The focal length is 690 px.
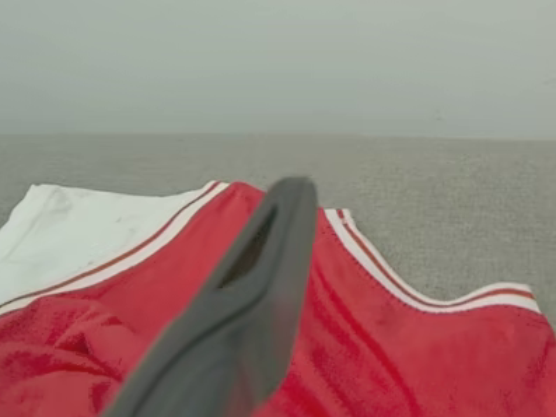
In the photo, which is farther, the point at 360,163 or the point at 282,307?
the point at 360,163

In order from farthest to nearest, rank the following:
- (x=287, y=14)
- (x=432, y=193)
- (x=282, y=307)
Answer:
(x=287, y=14) → (x=432, y=193) → (x=282, y=307)

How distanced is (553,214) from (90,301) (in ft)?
0.82

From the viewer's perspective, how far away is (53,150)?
586 millimetres

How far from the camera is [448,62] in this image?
0.62 m

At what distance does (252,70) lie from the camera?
696 millimetres

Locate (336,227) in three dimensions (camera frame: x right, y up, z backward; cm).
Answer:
(3.3, -1.0, -38.8)

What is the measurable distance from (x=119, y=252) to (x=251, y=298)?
340mm

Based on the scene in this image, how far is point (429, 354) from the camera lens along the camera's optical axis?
29.3 centimetres

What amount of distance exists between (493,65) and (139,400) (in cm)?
58.6

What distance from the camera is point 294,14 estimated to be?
0.65 meters

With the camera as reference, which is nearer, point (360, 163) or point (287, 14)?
point (360, 163)

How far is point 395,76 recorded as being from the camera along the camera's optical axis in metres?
0.65

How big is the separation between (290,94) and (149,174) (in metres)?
0.23

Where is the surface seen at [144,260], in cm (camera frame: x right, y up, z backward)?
(-7.0, -2.8, -40.4)

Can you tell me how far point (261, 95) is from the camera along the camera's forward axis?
70.9 centimetres

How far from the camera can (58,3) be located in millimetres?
733

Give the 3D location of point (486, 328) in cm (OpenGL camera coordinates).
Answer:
(8.9, -5.2, -28.9)

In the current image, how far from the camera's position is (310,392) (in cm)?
28.4

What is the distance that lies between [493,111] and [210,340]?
23.40 inches

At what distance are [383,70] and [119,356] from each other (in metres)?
0.42

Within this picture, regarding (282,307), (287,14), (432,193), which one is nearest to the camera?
(282,307)
